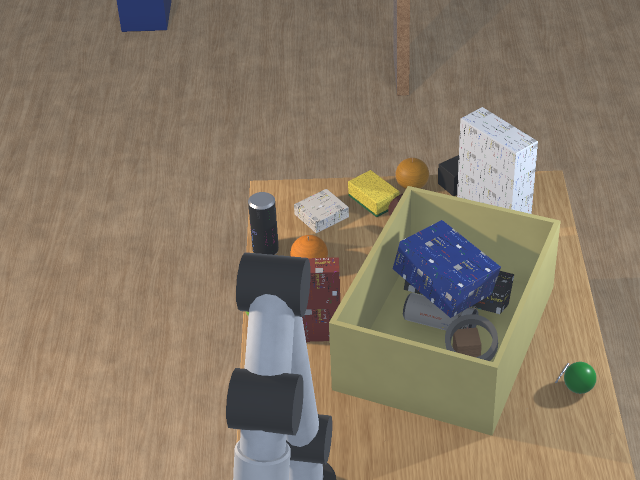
The z-distance from the camera to the surface at x=78, y=119 is 4.27 meters.
In this image, the depth of the can at x=263, y=223 is roughly 2.59 meters.
For the surface at x=221, y=244 versus the surface at x=259, y=231, closer to the camera is the surface at x=259, y=231.
